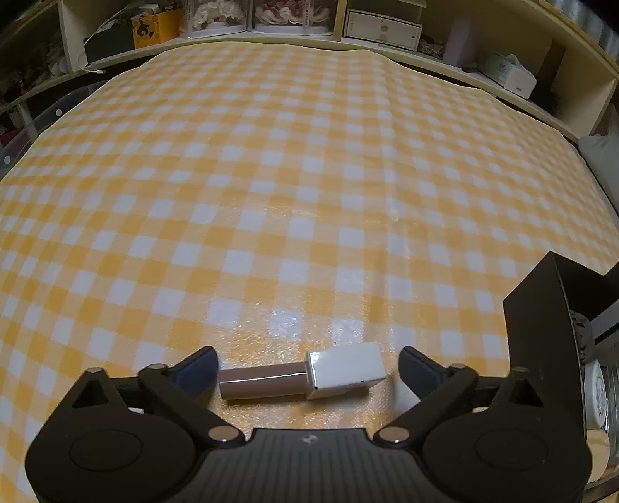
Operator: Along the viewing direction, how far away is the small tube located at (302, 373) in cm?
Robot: Estimated at 14.1 centimetres.
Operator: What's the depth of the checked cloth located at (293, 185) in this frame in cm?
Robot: About 24.3 centimetres.
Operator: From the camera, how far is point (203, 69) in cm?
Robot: 35.0 centimetres from the camera.
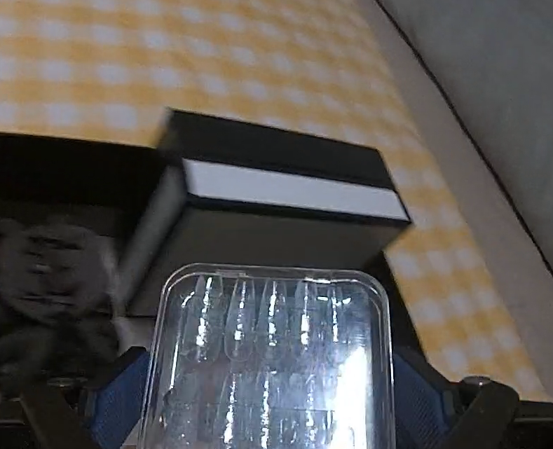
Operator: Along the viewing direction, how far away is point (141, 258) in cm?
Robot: Estimated at 22.2 centimetres.
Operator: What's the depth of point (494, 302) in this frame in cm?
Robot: About 42.0 centimetres.
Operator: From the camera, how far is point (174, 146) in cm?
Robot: 20.0 centimetres from the camera.
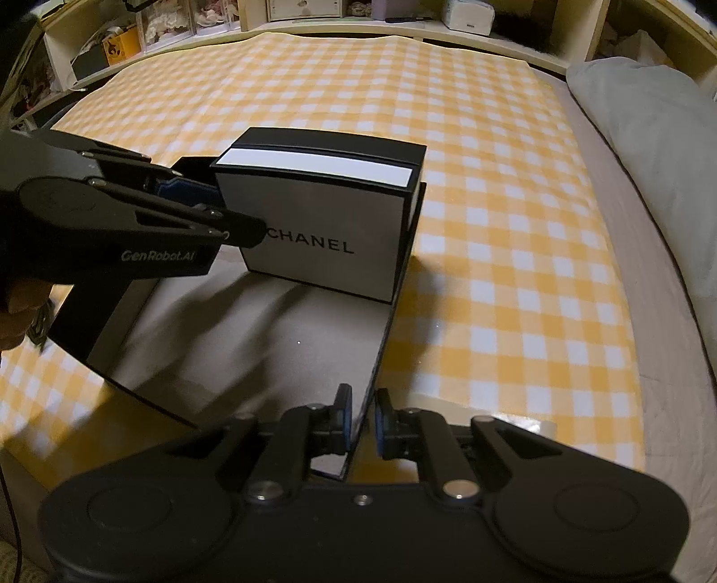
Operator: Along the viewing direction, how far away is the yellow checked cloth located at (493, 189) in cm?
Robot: Estimated at 28.9 centimetres.
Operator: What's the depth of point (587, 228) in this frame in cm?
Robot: About 26.9 centimetres.
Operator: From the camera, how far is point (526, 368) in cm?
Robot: 20.3 centimetres from the camera.
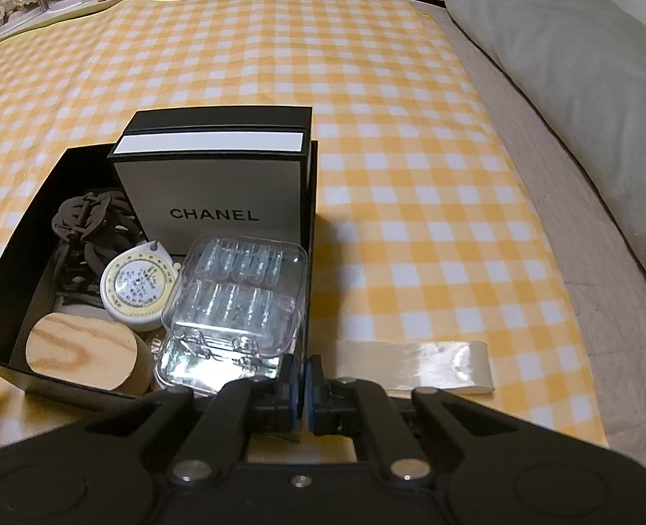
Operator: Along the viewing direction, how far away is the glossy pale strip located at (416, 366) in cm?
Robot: Estimated at 21.6 centimetres.
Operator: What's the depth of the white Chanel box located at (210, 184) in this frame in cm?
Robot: About 20.0 centimetres.
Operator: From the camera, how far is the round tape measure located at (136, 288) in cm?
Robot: 20.6 centimetres from the camera.
